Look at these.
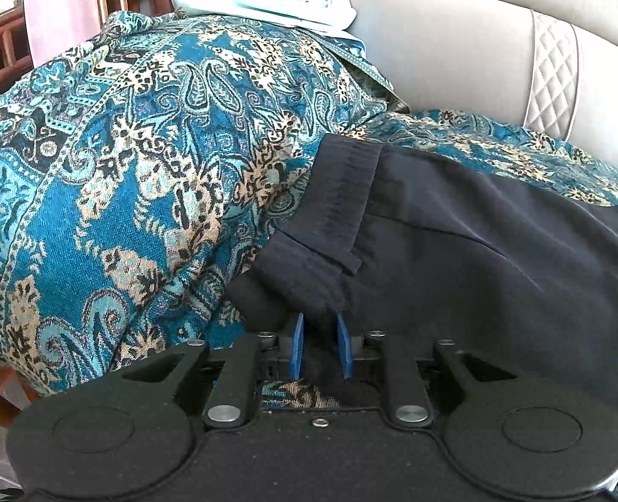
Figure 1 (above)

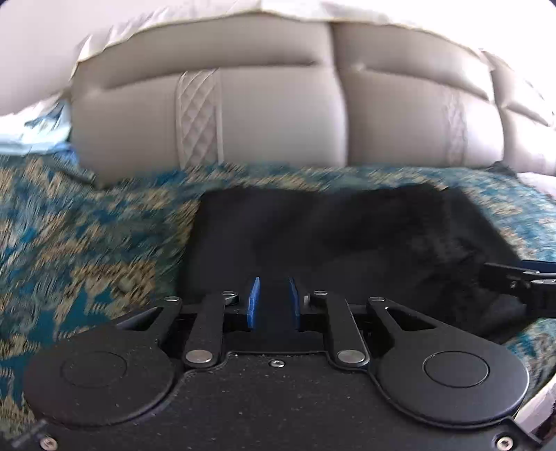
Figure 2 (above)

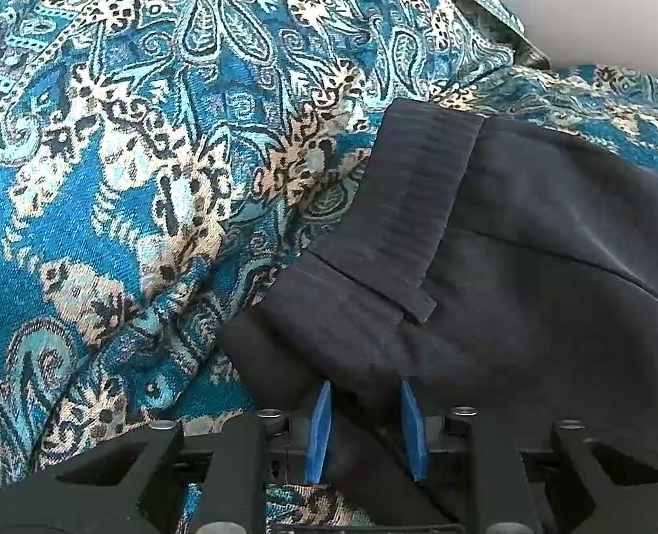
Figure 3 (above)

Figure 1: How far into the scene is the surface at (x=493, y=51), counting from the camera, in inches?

Roughly 14.4 inches

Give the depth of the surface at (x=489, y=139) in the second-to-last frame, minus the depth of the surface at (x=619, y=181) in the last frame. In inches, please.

15.8 inches

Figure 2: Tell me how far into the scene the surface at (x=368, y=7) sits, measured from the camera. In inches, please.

Roughly 20.3 inches

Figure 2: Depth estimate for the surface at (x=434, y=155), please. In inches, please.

Roughly 23.1 inches

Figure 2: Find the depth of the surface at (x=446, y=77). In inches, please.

Roughly 22.3 inches

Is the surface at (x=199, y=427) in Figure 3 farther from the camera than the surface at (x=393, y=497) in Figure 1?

Yes

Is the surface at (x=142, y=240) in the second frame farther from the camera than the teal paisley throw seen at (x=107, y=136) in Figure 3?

Yes

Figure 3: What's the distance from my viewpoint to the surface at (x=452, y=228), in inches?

Roughly 7.8 inches

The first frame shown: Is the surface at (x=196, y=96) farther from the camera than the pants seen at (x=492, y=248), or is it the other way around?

The surface at (x=196, y=96)

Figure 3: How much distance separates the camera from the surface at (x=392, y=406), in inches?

Roughly 6.1 inches

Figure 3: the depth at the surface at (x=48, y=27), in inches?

Roughly 8.5 inches

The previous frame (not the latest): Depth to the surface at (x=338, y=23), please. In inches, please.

Roughly 20.8 inches

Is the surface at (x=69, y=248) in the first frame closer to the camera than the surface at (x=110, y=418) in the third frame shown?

Yes

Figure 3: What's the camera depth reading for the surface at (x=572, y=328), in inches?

Roughly 6.4 inches

